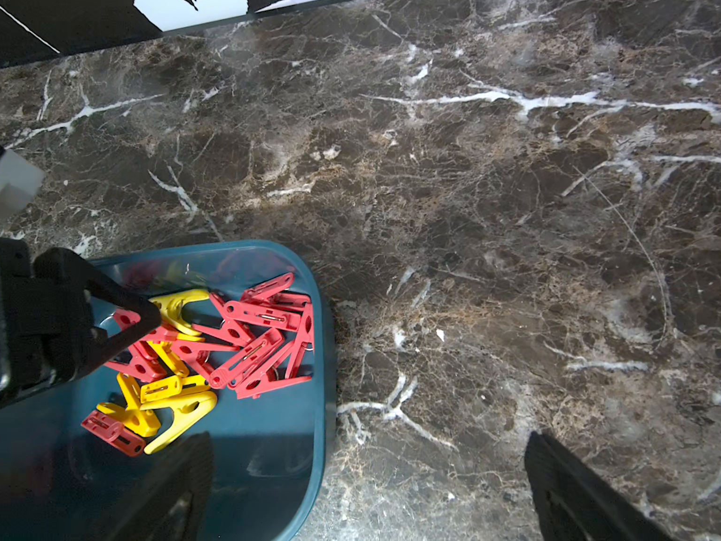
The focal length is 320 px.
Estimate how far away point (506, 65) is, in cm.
28.0
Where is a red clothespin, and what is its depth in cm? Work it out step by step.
Position in the image: (110, 430)
Edges: (88, 416), (143, 450)
Size in the image = √((143 - 88)² + (450 - 416)²) = 65 px
True size ≈ 5.0 cm
Depth = focal length · true size / size in the image = 320 · 5.0 / 65 = 24.6 cm
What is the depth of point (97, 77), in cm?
37.7
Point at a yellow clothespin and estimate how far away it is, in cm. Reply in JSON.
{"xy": [191, 406], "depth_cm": 24.4}
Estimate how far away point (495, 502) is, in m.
0.20
